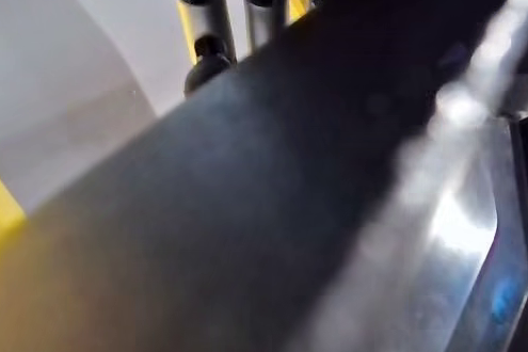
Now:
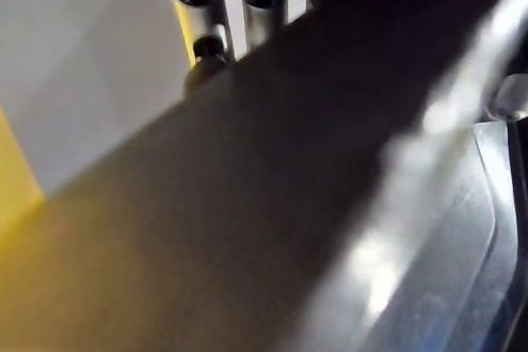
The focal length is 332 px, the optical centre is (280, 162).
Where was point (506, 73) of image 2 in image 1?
on the gripper
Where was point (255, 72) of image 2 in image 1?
on the gripper
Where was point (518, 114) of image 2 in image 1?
on the gripper
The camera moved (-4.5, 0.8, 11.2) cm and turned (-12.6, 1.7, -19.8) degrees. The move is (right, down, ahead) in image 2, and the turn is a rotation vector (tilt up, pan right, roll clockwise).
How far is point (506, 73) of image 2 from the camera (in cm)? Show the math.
In image 1: it moves with the camera, so can't triangulate
Depth: about 6.2 cm
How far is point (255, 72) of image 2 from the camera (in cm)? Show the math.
In image 1: it moves with the camera, so can't triangulate
Depth: about 5.9 cm
